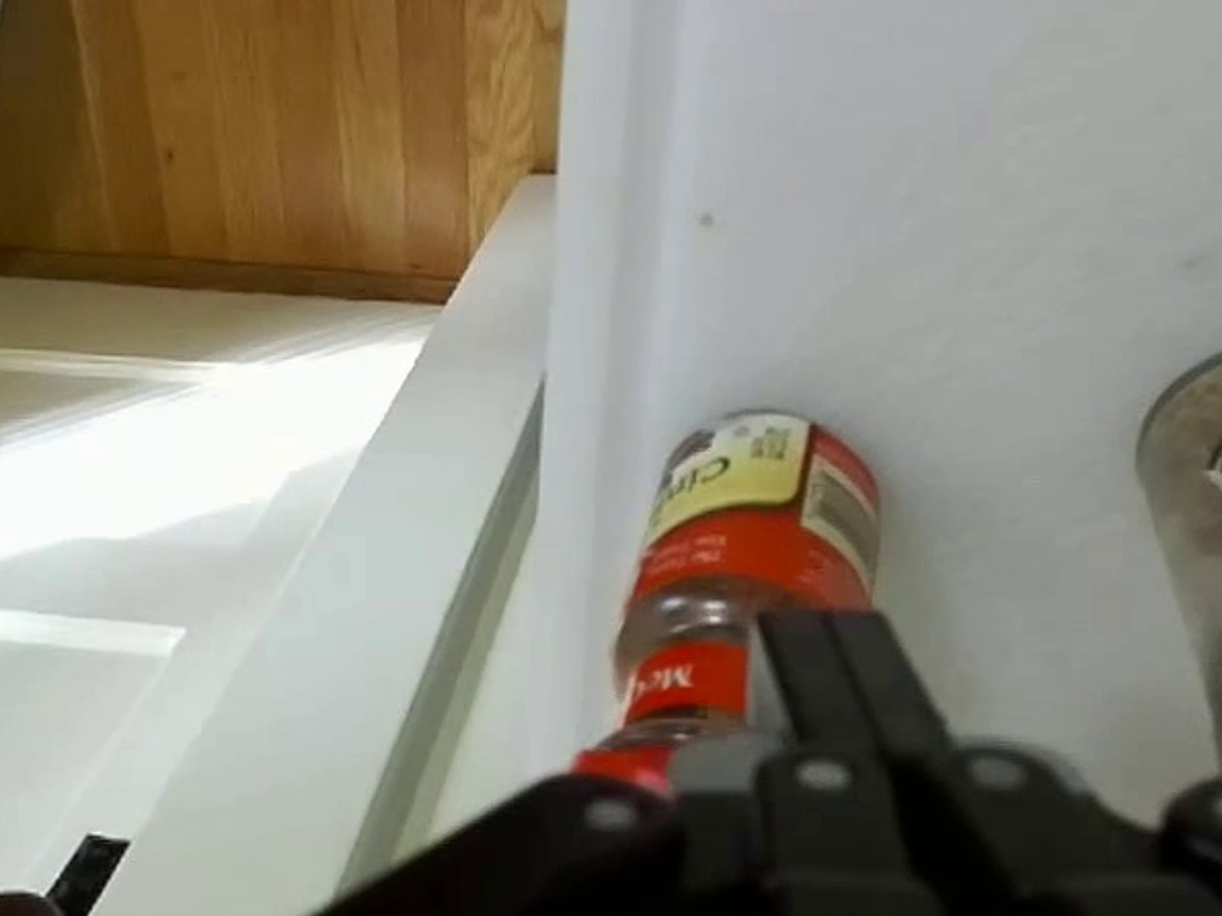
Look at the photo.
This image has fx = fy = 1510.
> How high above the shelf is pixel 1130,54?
It's 0.0 in up.
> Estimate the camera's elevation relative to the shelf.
It's 10.6 in up.
